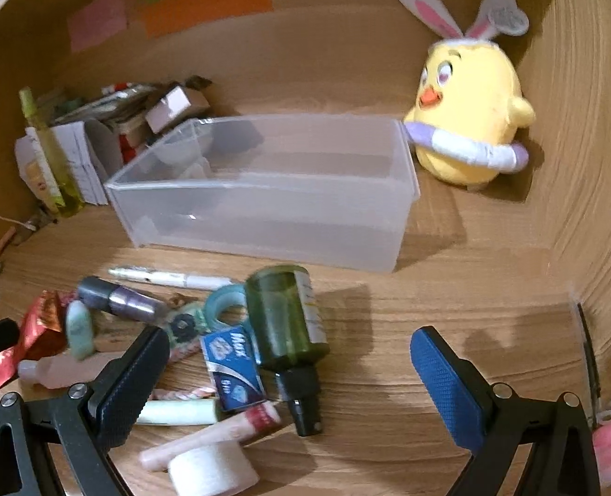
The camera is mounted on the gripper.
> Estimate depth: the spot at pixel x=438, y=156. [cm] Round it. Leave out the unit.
27
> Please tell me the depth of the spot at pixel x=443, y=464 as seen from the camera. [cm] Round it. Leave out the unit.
11
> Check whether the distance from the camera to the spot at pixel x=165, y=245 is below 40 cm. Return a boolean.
true
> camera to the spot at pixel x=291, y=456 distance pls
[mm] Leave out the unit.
124
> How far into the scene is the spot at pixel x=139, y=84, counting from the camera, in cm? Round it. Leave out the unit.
36
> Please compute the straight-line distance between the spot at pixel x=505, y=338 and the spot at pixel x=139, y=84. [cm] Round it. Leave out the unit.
56
